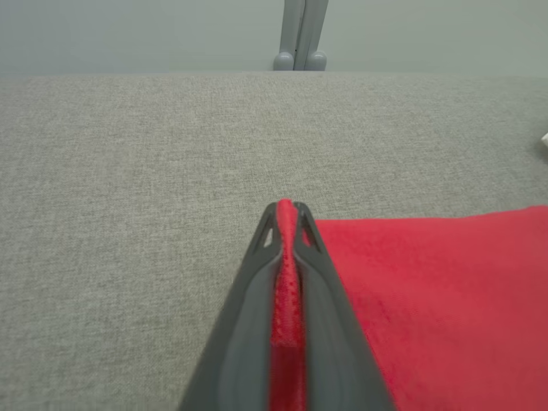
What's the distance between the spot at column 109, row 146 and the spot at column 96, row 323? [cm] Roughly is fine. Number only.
11
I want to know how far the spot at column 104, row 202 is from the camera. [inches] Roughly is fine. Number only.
6
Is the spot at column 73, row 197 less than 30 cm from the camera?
yep
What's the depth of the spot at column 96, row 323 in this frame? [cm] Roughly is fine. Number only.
12
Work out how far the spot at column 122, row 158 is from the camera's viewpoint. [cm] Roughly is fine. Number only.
17
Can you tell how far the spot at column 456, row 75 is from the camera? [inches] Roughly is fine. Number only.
11
